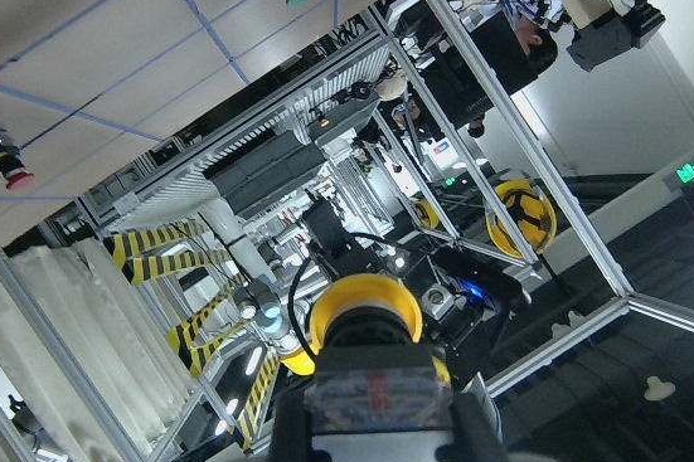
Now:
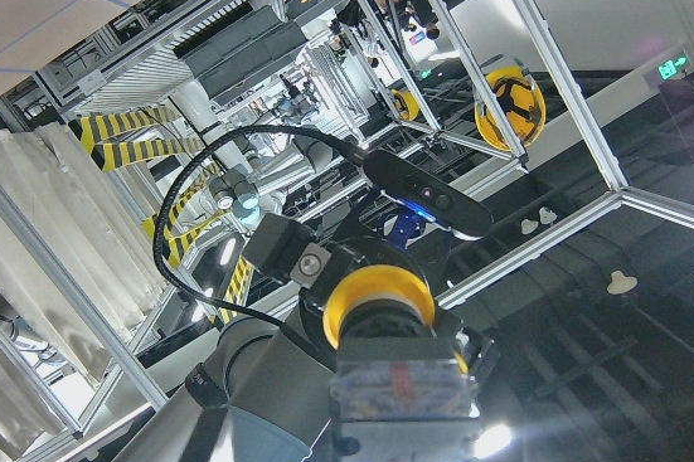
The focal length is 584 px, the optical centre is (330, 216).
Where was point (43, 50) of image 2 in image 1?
[84, 180]
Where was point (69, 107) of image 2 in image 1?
[105, 226]
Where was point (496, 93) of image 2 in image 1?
[506, 204]
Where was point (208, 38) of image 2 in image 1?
[235, 160]
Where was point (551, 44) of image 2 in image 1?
[546, 162]
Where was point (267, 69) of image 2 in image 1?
[290, 186]
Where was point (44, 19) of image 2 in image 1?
[86, 155]
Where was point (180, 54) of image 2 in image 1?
[209, 176]
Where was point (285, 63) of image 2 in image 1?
[307, 179]
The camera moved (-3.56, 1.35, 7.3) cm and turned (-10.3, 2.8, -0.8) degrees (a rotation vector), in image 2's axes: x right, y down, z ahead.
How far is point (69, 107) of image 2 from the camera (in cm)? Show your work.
Same point in image 1: (105, 226)
Lens distortion: small
Corrected for the turn = (105, 226) rotated by (10.3, -2.8, 0.8) degrees = (69, 116)
Disparity in y = 116 − 107 = 9 px, too small to triangulate
Depth ≈ 187.1 cm
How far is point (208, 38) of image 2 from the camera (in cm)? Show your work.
Same point in image 1: (235, 160)
Lens distortion: small
Corrected for the turn = (235, 160) rotated by (10.3, -2.8, 0.8) degrees = (203, 48)
Disparity in y = 48 − 38 = 10 px
Pixels from centre = 48 − 216 = -168 px
Depth = (focal length × move down − pixels from centre × move ahead) ÷ disparity = (584 × 1.35 − (-168) × 7.3) ÷ 10 = (788.4 − (-1226.4)) ÷ 10 = 2014.8 ÷ 10 = 201.5 cm
